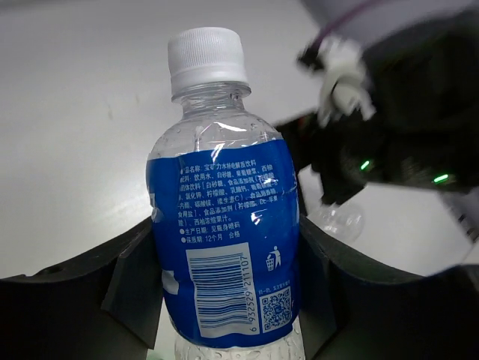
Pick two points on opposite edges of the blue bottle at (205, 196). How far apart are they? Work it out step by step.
True size ≈ 5.4 cm
Opposite edges: (150, 201), (297, 190)
Size in the image = sqrt((297 - 150)^2 + (201 - 190)^2) = 147 px
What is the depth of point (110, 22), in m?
0.441
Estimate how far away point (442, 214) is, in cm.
55.5
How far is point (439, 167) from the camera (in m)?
0.199
